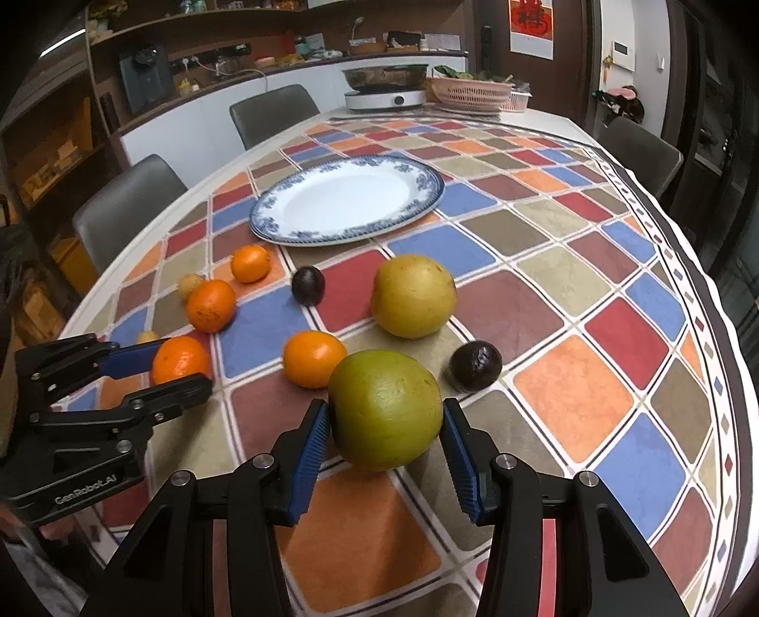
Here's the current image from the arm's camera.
Under the rule 'ignore the green fruit at pixel [385, 403] unless it is the farther of it and the orange at pixel [312, 354] from the lens', is the green fruit at pixel [385, 403] ignored?
Answer: yes
Towing the green fruit at pixel [385, 403] and the orange at pixel [312, 354] away from the lens together, is the green fruit at pixel [385, 403] the trailing one?
Answer: yes
